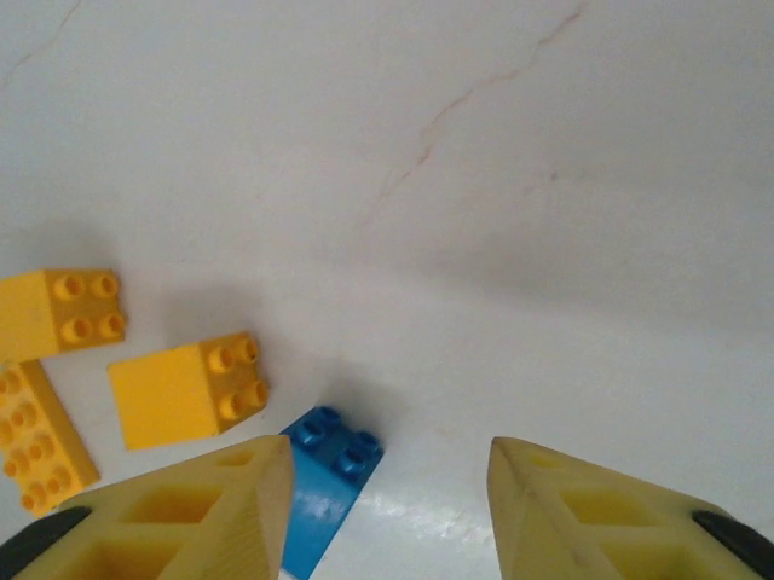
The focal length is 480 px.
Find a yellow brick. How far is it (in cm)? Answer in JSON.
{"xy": [191, 392], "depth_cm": 15.6}
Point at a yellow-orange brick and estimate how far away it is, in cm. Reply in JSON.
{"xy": [55, 311], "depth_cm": 17.1}
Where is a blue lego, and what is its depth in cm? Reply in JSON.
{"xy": [336, 458], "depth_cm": 15.0}
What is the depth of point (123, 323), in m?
0.195
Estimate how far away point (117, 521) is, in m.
0.062
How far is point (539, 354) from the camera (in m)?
0.159
